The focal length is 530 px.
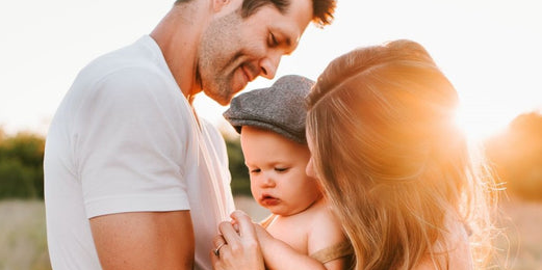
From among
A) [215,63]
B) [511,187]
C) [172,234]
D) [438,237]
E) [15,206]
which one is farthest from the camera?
[511,187]

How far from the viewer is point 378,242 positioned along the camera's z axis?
2151mm

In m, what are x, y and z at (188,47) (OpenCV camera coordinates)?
(-0.38, -0.40, 2.44)

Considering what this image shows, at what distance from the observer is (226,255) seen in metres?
2.13

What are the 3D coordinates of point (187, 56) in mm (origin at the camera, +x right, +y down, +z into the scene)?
(-384, -362, 2449)

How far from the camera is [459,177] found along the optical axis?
224 cm

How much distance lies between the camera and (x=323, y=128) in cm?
219

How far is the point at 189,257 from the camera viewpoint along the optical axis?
6.05ft

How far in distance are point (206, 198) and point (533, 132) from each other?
22.0 m

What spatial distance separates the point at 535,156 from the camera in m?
20.9

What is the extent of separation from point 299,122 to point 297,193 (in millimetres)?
353

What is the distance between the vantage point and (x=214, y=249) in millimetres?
2183

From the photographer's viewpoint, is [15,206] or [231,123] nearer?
[231,123]

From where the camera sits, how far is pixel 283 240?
2.55 meters

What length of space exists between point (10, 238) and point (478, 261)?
10065 millimetres

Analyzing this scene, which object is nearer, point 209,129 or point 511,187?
point 209,129

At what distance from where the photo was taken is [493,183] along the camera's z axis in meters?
2.56

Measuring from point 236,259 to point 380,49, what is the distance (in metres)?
1.08

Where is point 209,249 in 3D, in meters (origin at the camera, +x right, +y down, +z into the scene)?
(-0.26, 0.49, 2.25)

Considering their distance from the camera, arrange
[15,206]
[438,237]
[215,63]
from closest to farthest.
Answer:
[438,237], [215,63], [15,206]

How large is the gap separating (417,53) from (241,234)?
1080mm

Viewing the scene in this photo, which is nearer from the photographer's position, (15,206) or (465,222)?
(465,222)

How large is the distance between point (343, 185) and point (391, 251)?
33 cm
